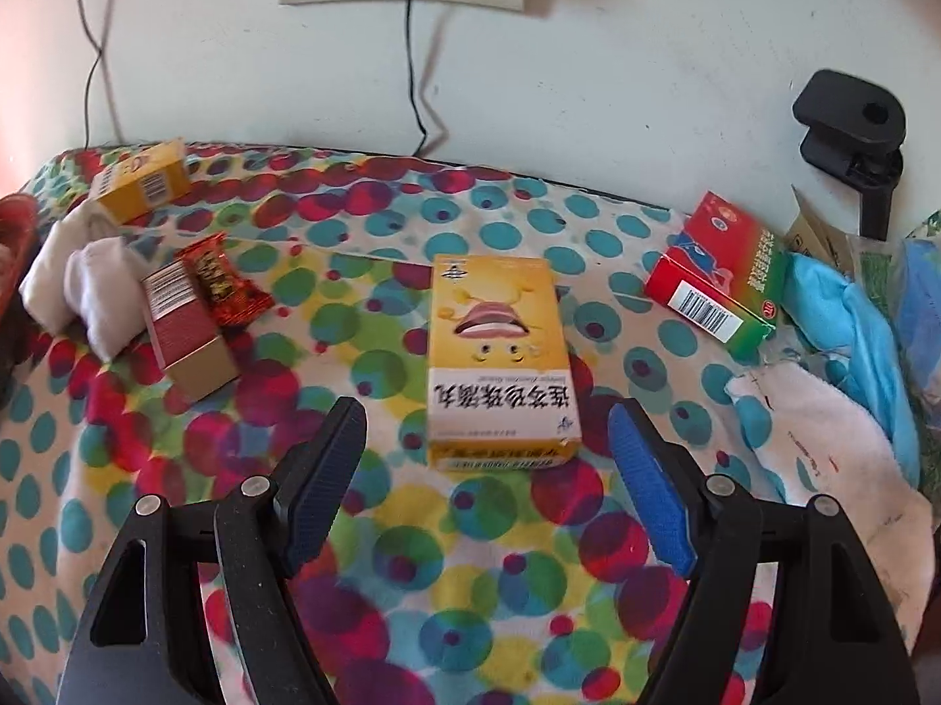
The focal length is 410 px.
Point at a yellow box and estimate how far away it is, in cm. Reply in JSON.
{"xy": [501, 362], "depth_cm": 14.1}
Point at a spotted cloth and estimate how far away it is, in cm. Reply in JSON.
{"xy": [488, 608], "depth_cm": 10.8}
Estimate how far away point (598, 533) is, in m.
0.13
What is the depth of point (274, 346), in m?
0.17
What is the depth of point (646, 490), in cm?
8.1
